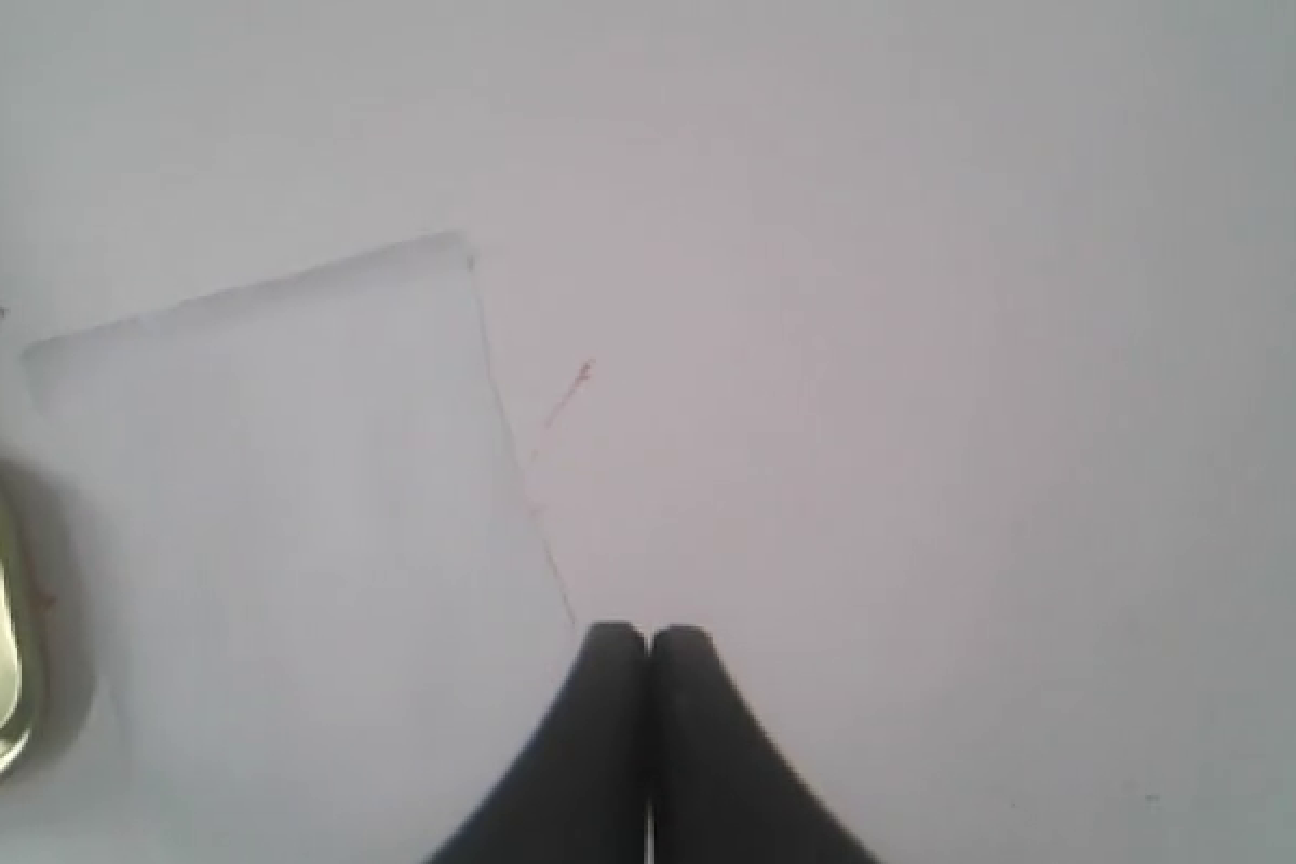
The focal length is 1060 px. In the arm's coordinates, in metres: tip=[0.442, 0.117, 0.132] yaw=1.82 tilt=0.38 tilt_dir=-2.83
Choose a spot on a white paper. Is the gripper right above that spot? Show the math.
White paper: pixel (309, 575)
Going straight down, the gripper lands at: (640, 613)
Error right in the picture ≈ -0.078 m
Error up in the picture ≈ 0.007 m
Picture right, in the arm's axes = (cos(yaw), sin(yaw)) = (cos(1.82), sin(1.82)) = (-0.247, 0.969)
Picture up, in the arm's axes = (-sin(yaw), cos(yaw)) = (-0.969, -0.247)
Move = error right · picture right + error up · picture up = -0.078 · (-0.247, 0.969) + 0.007 · (-0.969, -0.247) = (0.012, -0.077) m
Goal = tip + move = (0.442, 0.117) + (0.012, -0.077) = (0.454, 0.040) m
Distance to move = √(0.012² + (-0.077)²) = 0.078 m
Lined up (within 0.02 m)? 0.078 ≥ 0.02, so no
